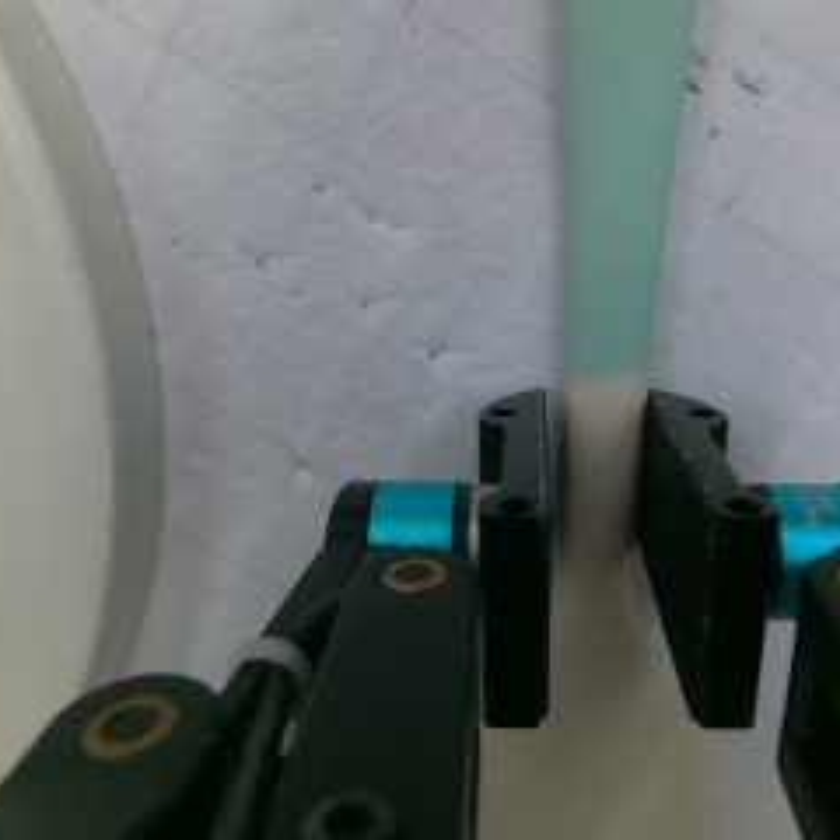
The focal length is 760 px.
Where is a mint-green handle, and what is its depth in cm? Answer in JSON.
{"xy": [628, 36], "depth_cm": 9.0}
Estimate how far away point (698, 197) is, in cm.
9.8
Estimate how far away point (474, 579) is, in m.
0.070
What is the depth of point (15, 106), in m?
0.086
